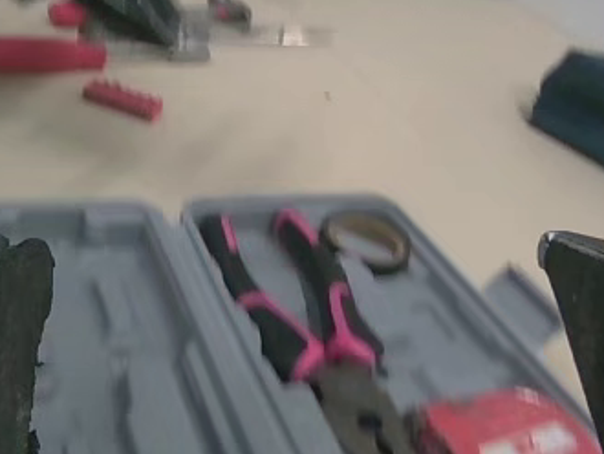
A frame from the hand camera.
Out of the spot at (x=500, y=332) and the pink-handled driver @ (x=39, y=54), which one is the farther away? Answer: pink-handled driver @ (x=39, y=54)
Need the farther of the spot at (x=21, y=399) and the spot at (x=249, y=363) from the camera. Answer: spot at (x=249, y=363)
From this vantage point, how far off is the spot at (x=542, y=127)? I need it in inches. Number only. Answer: 23.2
